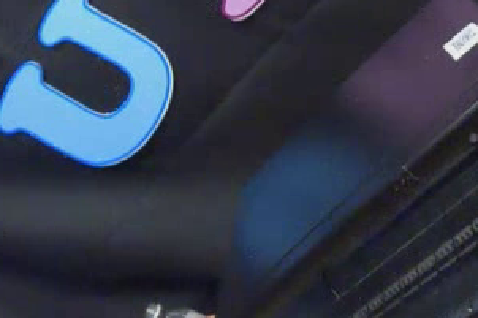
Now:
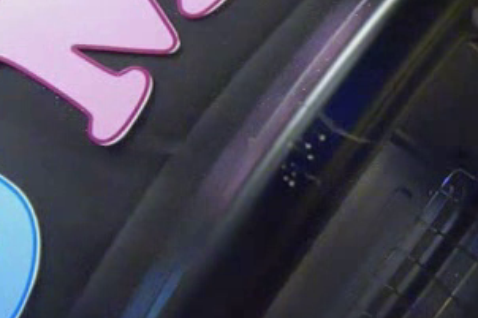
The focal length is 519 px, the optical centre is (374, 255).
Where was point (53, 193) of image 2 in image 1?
[186, 51]
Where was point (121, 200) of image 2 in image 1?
[241, 60]
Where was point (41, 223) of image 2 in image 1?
[175, 73]
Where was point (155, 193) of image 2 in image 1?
[272, 62]
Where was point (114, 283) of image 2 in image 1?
[228, 126]
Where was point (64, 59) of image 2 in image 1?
out of view
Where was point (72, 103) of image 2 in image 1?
out of view
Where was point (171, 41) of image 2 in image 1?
out of view
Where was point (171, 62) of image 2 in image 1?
out of view
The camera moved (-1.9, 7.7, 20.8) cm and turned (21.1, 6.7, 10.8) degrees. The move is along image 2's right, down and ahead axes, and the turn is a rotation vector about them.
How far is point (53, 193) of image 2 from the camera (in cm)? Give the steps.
In image 1: (186, 51)
Lens distortion: too large to triangulate
Depth ~ 58.6 cm
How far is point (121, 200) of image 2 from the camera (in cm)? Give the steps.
In image 1: (241, 60)
Lens distortion: too large to triangulate
Depth ~ 61.6 cm
